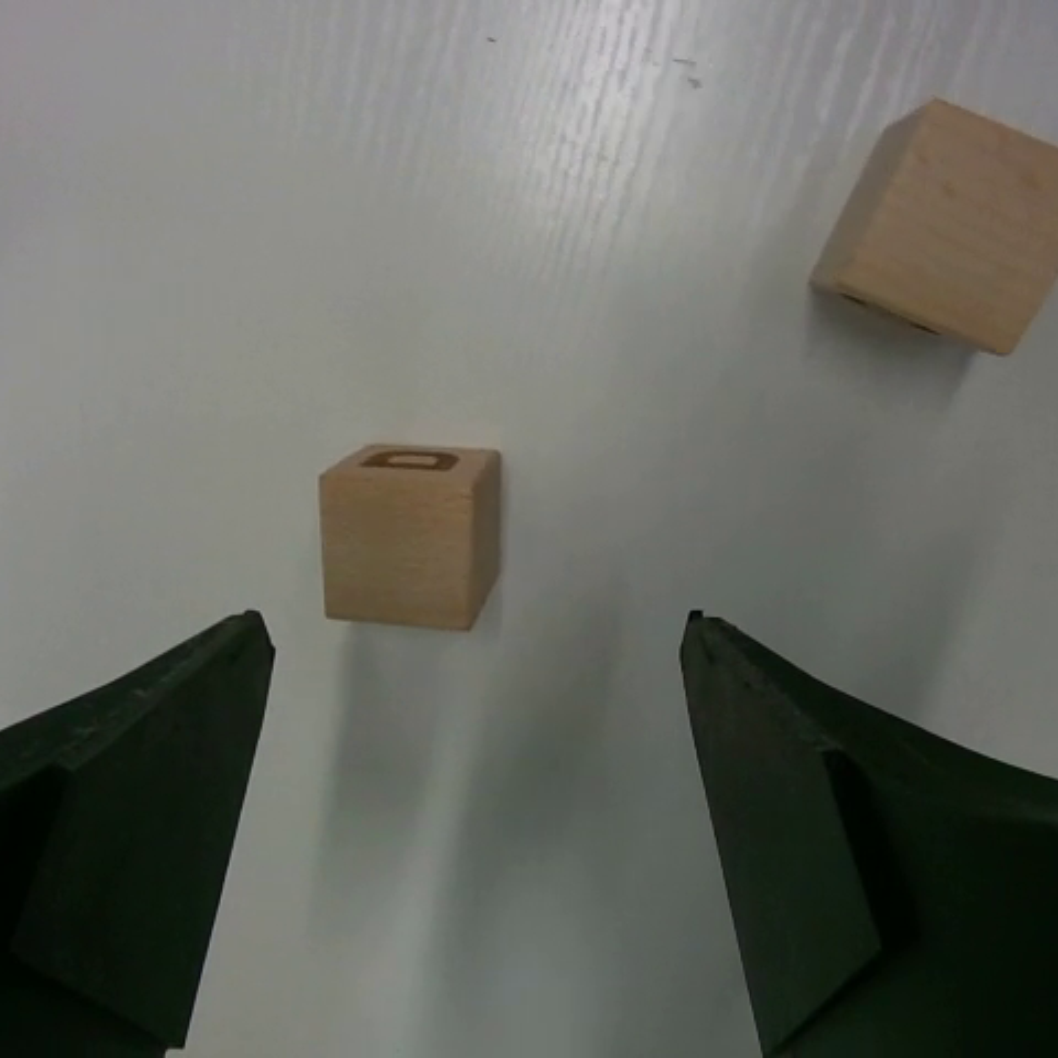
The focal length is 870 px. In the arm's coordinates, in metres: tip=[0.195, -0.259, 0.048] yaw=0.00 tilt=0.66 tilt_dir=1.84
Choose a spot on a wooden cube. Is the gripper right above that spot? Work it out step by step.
Wooden cube: pixel (966, 219)
Where the gripper would land: (505, 587)
Offset right in the picture ~ 0.076 m
Offset up in the picture ~ 0.068 m
Picture right, in the arm's axes = (cos(yaw), sin(yaw)) = (cos(0.00), sin(0.00)) = (1.000, 0.000)
Picture up, in the arm's axes = (-sin(yaw), cos(yaw)) = (0.000, 1.000)
Move = offset right * picture right + offset up * picture up = 0.076 * (1.000, 0.000) + 0.068 * (0.000, 1.000) = (0.076, 0.068) m
New position = tip + move = (0.195, -0.259) + (0.076, 0.068) = (0.271, -0.191) m
Distance to move = sqrt(0.076**2 + 0.068**2) = 0.102 m
Lined up (within 0.02 m)? 0.102 >= 0.02, so no
